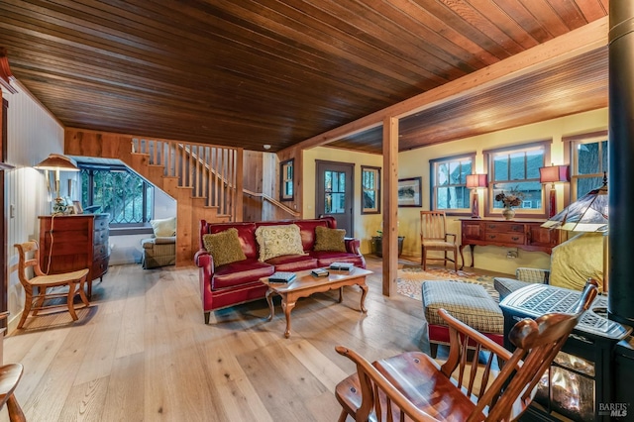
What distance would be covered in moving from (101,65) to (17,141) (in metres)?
1.25

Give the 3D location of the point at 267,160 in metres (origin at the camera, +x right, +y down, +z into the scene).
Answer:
(-1.33, -1.35, 6.81)

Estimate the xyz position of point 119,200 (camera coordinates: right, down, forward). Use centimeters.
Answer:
(-448, -24, 570)

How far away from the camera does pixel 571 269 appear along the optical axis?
2.01 metres

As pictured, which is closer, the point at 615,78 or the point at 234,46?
the point at 615,78

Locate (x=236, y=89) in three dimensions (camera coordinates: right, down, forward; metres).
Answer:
(-0.96, -1.44, 2.98)

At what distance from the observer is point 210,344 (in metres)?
2.20

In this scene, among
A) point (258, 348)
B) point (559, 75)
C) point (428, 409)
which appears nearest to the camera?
point (428, 409)

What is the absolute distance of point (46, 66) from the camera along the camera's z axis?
244 cm

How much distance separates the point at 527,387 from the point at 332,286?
5.95 feet

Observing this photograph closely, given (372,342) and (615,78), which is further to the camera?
(372,342)

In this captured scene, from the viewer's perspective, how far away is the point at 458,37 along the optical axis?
2041 mm

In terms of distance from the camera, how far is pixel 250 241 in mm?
3492

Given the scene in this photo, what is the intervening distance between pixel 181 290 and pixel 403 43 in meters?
3.96

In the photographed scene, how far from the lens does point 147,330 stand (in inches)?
95.4

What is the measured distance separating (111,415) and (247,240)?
219cm

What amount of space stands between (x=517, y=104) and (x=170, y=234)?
6274 millimetres

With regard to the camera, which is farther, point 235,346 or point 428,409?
point 235,346

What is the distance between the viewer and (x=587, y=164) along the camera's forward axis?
3723 millimetres

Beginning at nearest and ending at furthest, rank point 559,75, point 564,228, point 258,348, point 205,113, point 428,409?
point 428,409, point 564,228, point 258,348, point 559,75, point 205,113

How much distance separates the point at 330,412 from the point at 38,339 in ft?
8.72

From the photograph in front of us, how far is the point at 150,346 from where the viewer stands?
2.14 metres

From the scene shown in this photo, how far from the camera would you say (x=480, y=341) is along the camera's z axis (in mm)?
1033
